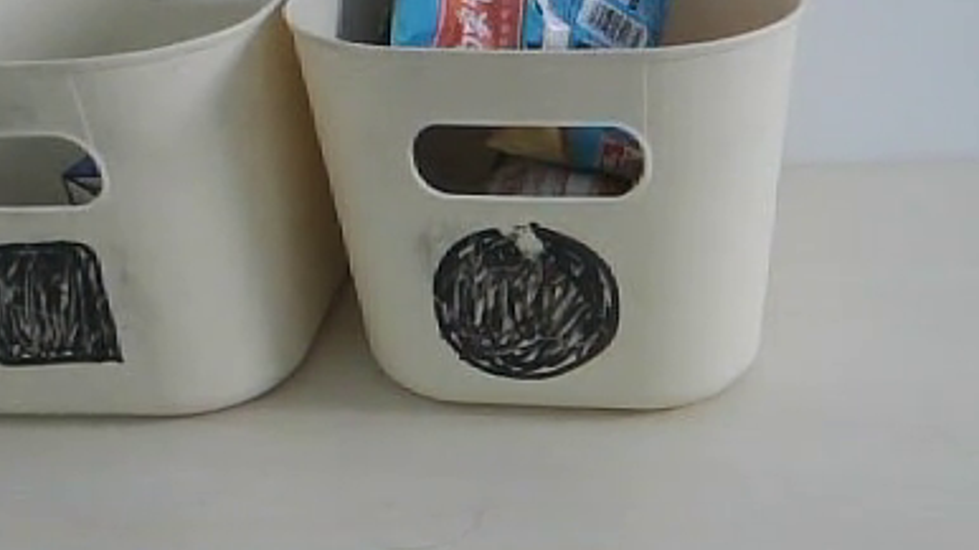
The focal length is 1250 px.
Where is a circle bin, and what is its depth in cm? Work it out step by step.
Location: (531, 302)
Edges: (325, 150), (782, 150)
Size in the image = 782 - 325 = 457 px
Physical size ≈ 15.6 cm
Distance from the camera = focal length * physical size / size in the image = 1250 * 15.6 / 457 = 42.7 cm
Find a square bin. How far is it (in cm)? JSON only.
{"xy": [49, 302], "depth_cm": 44.4}
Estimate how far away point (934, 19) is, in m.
0.616
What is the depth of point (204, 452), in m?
0.466
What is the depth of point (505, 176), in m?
0.465
